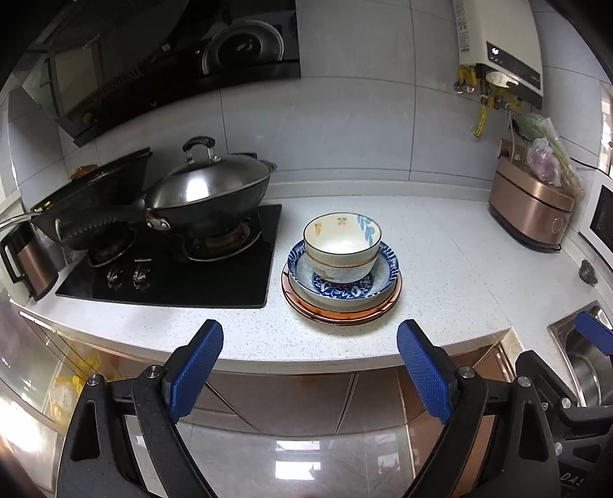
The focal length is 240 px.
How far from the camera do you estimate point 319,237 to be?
40.1 cm

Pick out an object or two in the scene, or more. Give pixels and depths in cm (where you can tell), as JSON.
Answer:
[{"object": "white speckled counter", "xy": [441, 268], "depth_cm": 45.9}, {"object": "blue patterned bowl", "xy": [387, 270], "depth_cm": 37.0}, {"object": "copper kettle", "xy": [27, 261]}, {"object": "black gas hob", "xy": [172, 268], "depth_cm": 49.9}, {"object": "lidded wok", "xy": [209, 192], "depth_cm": 39.4}]

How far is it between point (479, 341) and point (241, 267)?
495 millimetres

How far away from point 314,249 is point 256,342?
0.17m

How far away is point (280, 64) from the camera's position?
1.557ft

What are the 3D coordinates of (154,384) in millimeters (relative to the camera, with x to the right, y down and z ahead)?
(-54, 45, 63)

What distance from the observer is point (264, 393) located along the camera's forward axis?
0.45 metres

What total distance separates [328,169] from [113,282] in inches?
28.42

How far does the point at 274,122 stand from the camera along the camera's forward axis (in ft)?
2.10

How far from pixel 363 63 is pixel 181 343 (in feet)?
2.75

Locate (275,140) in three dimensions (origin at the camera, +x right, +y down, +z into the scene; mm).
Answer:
(-97, -369, 675)

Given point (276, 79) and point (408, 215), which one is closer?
point (276, 79)

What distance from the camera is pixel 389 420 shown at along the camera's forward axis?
71.9 centimetres

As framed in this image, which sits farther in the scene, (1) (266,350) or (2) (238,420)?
(2) (238,420)

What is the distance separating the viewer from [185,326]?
37.1 centimetres

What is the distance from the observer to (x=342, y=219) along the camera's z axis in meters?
0.42

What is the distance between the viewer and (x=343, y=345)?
0.34 metres

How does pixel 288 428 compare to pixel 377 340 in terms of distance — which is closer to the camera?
pixel 377 340
